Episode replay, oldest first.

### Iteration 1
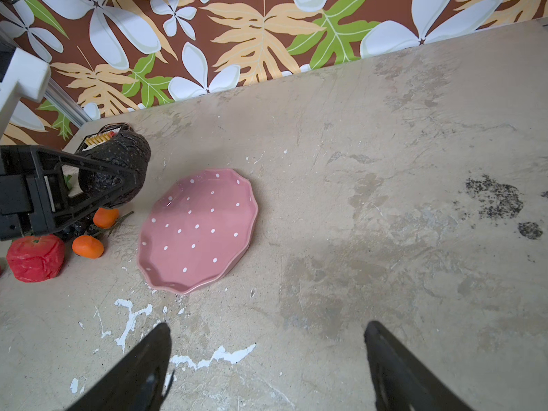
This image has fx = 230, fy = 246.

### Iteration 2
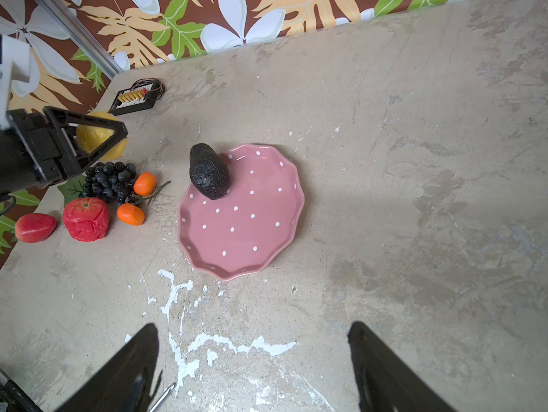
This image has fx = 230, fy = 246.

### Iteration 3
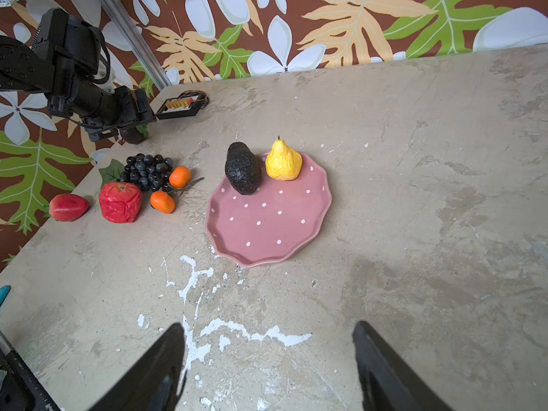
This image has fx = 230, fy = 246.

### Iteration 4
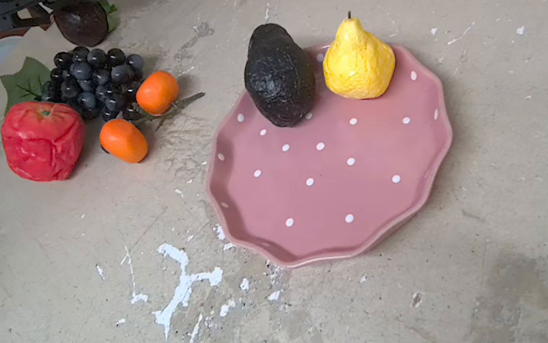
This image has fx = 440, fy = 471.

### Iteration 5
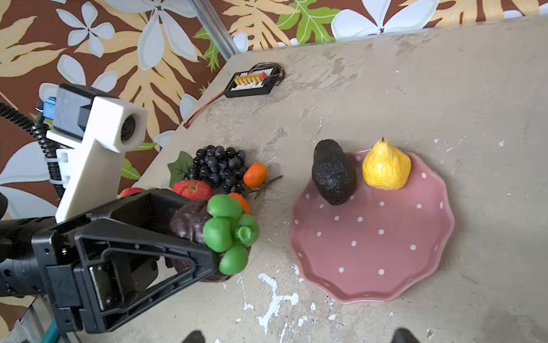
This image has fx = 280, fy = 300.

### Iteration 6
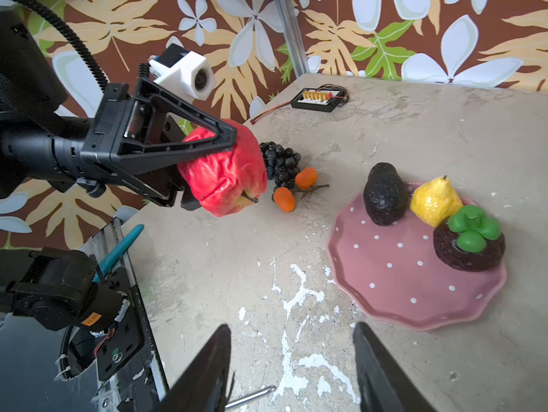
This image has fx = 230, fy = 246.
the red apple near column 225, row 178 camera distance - 17.7 cm
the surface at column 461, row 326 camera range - 22.8 cm
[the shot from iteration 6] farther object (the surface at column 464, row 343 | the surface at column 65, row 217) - the surface at column 65, row 217
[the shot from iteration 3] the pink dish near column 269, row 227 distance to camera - 33.6 cm
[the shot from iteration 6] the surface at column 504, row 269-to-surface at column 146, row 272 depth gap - 26.4 cm
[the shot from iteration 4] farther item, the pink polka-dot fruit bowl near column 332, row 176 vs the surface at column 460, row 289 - the pink polka-dot fruit bowl near column 332, row 176
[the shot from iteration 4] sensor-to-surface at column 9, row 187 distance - 52.3 cm
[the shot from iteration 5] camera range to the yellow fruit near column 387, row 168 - 31.6 cm
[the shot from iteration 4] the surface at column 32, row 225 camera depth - 47.1 cm
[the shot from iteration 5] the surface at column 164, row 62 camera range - 77.2 cm
